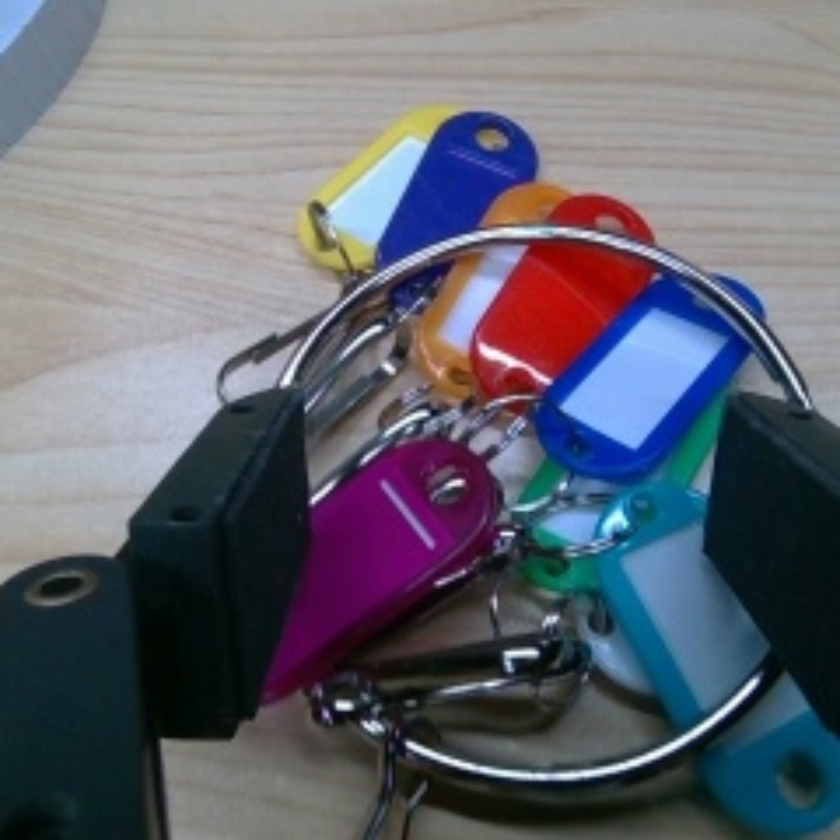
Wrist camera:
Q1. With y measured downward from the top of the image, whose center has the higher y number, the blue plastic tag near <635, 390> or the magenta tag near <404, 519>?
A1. the magenta tag

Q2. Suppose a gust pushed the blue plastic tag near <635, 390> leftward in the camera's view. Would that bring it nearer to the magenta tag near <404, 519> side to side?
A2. yes

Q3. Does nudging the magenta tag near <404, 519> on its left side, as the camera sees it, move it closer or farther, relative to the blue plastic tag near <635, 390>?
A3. closer

